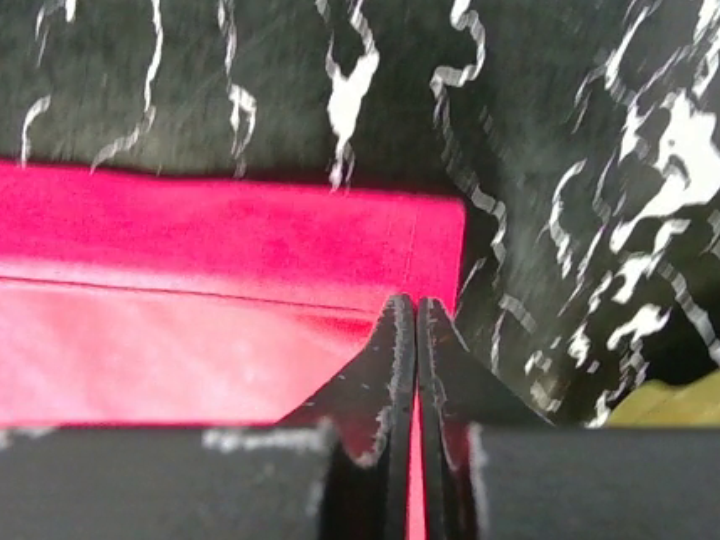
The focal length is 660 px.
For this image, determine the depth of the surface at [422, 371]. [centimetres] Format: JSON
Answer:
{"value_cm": 10.3}
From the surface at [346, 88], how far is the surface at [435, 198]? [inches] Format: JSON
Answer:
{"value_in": 2.0}
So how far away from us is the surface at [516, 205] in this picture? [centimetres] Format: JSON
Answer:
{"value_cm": 23.4}
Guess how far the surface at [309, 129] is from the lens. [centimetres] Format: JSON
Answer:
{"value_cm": 23.3}
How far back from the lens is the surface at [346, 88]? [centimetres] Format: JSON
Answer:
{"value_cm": 22.9}
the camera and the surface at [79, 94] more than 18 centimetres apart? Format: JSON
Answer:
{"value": true}
